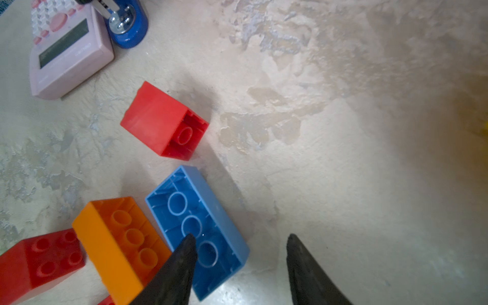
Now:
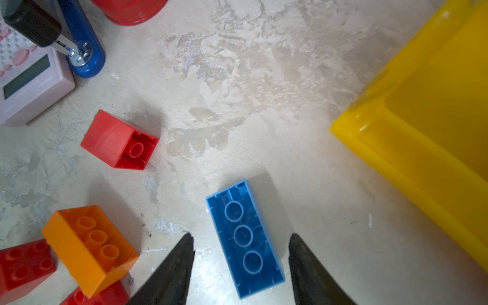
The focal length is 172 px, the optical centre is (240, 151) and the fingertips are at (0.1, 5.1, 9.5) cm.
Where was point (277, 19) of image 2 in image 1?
out of view
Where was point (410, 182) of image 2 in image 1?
out of view
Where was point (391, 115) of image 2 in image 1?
out of view
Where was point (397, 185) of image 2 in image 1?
out of view
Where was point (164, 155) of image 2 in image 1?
[214, 145]
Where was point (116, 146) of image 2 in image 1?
[164, 129]
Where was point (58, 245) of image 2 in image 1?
[88, 242]
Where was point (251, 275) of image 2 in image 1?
out of view
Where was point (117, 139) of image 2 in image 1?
[166, 121]
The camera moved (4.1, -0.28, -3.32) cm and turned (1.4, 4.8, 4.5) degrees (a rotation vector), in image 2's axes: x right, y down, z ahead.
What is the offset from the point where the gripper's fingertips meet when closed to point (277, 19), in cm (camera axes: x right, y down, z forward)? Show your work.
Same point in image 1: out of view, so can't triangulate
Depth by eye: about 16.6 cm
Right of the camera: about 3.6 cm
Down from the camera: about -11.9 cm
From the fingertips = (right, down, depth) - fingertips = (3.6, -11.9, 16.6) - (0.1, 5.1, 9.5) = (3.5, -17.0, 7.1) cm
Between the fingers? no
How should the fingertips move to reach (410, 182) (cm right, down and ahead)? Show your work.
Same point in image 1: out of view, so can't triangulate
Depth by eye: about 9.8 cm
Right of the camera = (x - centre x) * depth / focal length = (410 - 240) * 9.8 / 172 = 9.7 cm
Down from the camera = (y - centre y) * depth / focal length = (182 - 151) * 9.8 / 172 = 1.8 cm
From the fingertips = (right, down, depth) - fingertips = (9.7, 1.8, 9.8) - (0.1, 5.1, 9.5) = (9.6, -3.3, 0.3) cm
Between the fingers? no
